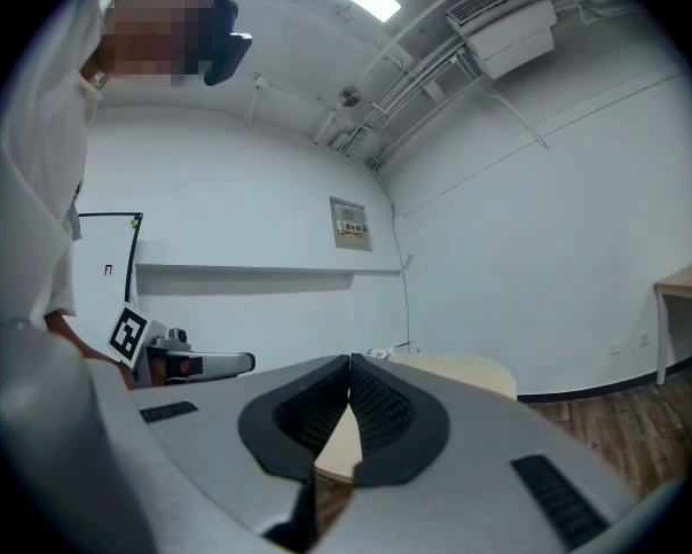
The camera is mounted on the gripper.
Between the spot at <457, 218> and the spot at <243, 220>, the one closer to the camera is the spot at <243, 220>.
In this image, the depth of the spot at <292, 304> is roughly 1.31 metres.
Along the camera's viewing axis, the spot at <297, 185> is 1.42 metres out.
